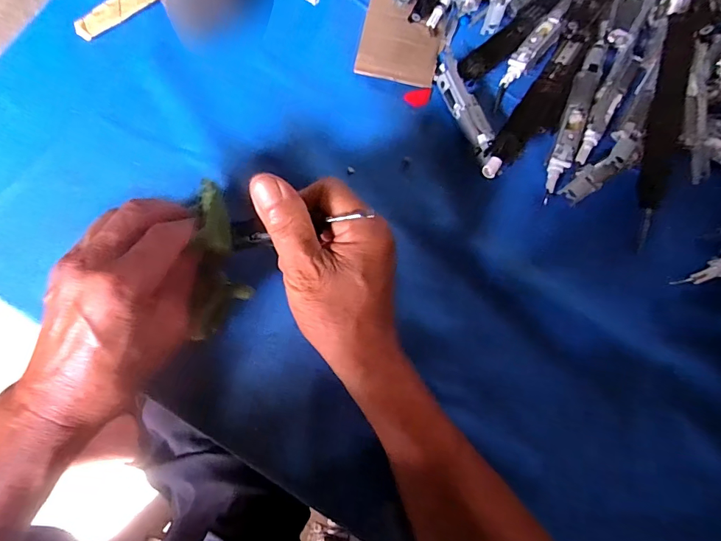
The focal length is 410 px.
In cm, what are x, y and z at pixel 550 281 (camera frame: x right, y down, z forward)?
(13.9, 0.9, 32.5)

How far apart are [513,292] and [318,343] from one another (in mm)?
155

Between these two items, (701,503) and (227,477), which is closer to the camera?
(701,503)

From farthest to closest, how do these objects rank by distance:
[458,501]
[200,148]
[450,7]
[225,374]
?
1. [450,7]
2. [200,148]
3. [225,374]
4. [458,501]

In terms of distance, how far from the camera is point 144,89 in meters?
0.331

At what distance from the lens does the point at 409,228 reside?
33.1 cm

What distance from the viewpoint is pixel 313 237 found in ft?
0.796

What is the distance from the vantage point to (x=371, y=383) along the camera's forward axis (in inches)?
9.51

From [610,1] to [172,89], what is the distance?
372 millimetres

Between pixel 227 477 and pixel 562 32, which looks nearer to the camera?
pixel 562 32

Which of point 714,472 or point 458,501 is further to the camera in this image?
point 714,472

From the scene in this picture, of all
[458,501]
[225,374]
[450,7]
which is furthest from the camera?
[450,7]

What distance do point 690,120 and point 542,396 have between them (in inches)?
9.18

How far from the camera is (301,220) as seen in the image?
0.238 meters

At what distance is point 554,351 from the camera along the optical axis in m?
0.315

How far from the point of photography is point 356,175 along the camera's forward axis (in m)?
0.334

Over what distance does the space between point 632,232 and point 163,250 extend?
337mm

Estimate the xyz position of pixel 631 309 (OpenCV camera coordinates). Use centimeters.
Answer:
(20.0, 3.0, 33.2)

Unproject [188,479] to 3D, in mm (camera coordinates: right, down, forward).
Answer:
(-170, 206, 394)

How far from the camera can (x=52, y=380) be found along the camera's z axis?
0.208 meters

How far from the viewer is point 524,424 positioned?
0.301m

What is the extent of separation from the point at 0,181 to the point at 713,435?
55.5 cm
